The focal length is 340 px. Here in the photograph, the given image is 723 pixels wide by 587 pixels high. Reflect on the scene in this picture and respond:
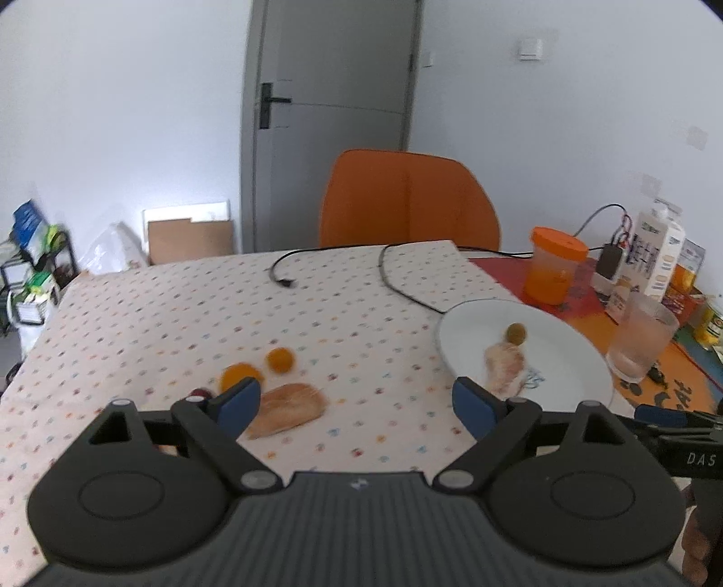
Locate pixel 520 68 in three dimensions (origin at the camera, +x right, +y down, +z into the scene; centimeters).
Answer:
(57.3, -83.3, 88.6)

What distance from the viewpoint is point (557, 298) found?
0.49 metres

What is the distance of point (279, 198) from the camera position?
1634 millimetres

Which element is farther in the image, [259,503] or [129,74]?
[129,74]

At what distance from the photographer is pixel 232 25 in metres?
1.10

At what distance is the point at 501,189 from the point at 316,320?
104.6 centimetres

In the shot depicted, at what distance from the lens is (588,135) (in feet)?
2.40

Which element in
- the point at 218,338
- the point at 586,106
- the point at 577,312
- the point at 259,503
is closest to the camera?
the point at 259,503

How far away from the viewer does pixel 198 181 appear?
1.45 m

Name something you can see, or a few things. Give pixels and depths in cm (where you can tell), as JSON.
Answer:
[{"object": "dark red fruit", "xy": [199, 393]}, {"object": "orange chair", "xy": [407, 203], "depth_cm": 81.2}, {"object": "black cable", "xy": [413, 299]}]

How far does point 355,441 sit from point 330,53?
1717 millimetres

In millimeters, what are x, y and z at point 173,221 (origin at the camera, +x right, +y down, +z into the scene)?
(-911, -391, 1438)

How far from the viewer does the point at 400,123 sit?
5.388 feet

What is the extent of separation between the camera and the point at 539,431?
0.271 ft

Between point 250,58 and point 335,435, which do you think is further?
point 250,58

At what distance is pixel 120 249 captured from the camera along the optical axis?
48.69 inches

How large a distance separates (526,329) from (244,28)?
169.5 cm

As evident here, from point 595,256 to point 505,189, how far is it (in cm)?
45.5
